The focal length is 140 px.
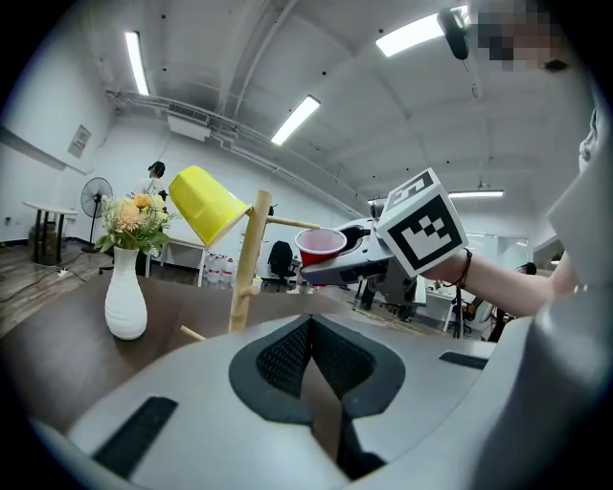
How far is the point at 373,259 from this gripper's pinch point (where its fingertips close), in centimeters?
7.0

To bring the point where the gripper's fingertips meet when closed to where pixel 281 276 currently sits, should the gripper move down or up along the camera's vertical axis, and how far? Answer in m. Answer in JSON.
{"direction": "down", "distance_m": 0.692}

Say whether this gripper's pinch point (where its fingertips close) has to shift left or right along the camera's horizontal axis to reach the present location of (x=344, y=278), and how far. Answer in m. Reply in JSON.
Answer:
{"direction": "right", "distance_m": 0.034}

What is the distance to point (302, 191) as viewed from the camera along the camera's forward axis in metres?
3.974

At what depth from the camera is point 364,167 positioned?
370.1 centimetres

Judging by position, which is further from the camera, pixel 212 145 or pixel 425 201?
pixel 212 145

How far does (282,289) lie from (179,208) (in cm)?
324.1

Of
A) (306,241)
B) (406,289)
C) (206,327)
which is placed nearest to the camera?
(406,289)

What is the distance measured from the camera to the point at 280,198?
3.608 metres

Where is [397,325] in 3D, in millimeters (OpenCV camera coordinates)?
(1850, 1691, 2441)

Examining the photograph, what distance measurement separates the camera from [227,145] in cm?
246.1

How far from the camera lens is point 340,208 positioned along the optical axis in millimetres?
4797

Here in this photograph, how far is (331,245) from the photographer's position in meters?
0.208

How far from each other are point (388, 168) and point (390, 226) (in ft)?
14.518

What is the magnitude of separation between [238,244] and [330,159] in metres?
3.298

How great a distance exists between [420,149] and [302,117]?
2.660 metres

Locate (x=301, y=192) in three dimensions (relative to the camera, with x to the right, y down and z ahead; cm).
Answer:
(-17.5, -143.5, 395.2)

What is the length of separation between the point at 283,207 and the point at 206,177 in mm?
3690

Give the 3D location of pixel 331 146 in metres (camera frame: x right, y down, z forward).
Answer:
(0.611, -2.424, 3.203)

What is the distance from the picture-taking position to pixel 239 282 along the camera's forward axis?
0.497ft

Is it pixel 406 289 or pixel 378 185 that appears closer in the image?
pixel 406 289

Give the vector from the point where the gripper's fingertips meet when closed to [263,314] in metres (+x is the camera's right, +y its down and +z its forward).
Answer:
(-0.176, 0.221, 0.402)

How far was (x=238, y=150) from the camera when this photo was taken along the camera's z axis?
2.493m

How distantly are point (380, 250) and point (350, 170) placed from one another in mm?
4644

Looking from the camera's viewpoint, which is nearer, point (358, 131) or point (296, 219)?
point (358, 131)

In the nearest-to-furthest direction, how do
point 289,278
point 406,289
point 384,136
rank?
point 406,289
point 384,136
point 289,278

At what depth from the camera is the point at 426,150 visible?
2.285 metres
